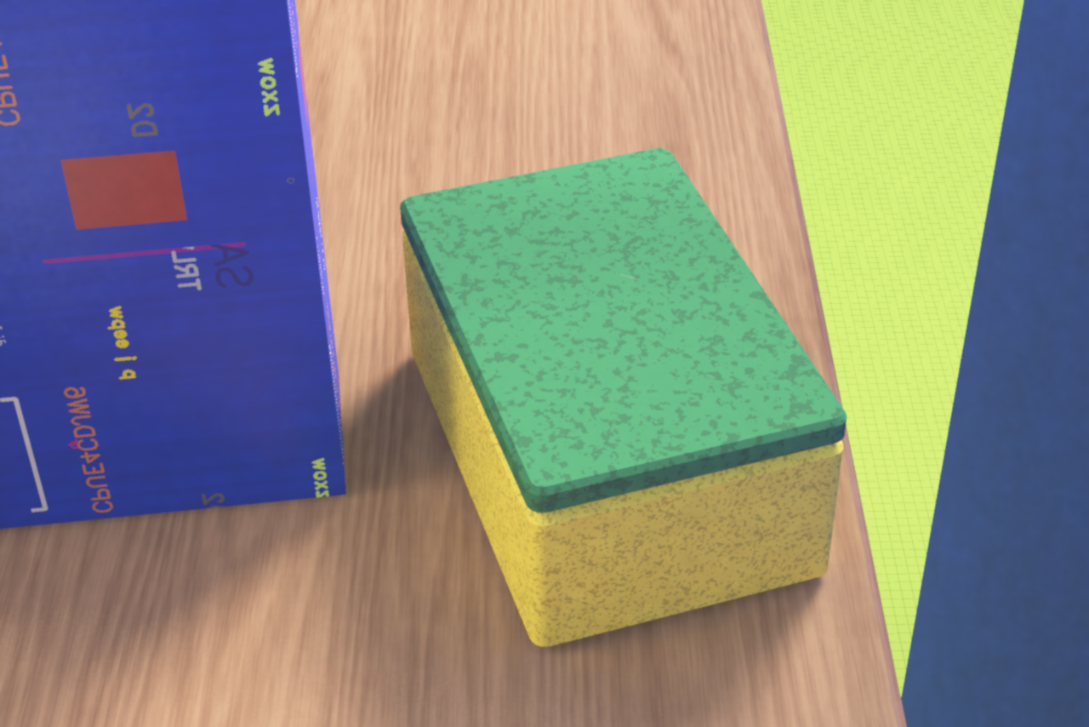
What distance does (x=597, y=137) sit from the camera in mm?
447

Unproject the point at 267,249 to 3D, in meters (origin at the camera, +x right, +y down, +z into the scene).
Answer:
(-0.048, -0.020, 0.313)

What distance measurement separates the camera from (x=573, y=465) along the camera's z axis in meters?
0.301

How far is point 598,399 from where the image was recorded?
31.3 centimetres

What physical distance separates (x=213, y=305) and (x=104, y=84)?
4.7 cm

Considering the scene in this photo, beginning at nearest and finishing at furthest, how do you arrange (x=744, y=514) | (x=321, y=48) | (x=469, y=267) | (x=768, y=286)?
(x=744, y=514)
(x=469, y=267)
(x=768, y=286)
(x=321, y=48)

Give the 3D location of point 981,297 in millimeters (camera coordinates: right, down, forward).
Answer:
(249, -38, 1039)

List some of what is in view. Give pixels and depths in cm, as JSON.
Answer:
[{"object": "sponge", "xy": [618, 394], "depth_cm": 31.4}]

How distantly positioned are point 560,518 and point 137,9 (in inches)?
4.16

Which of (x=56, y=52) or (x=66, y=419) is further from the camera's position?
(x=66, y=419)

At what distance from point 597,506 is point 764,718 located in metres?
0.047

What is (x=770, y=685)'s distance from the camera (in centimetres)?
31.7

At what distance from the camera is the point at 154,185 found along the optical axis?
0.990ft

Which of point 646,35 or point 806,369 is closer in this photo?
point 806,369

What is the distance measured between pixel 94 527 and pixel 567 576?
3.83 inches

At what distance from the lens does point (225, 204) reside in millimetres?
306

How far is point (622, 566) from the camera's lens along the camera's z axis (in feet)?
1.031

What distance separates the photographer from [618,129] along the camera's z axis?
45.0 centimetres
